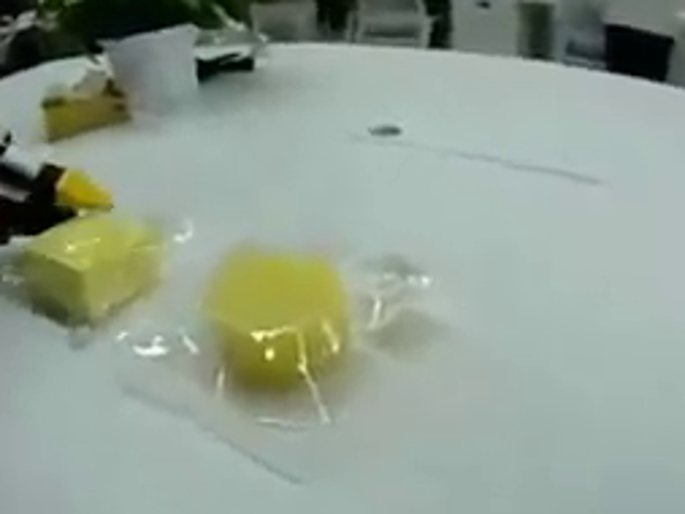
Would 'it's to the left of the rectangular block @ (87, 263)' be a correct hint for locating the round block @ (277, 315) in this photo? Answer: No.
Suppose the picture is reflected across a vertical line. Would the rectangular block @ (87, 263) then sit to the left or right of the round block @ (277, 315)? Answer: Right.
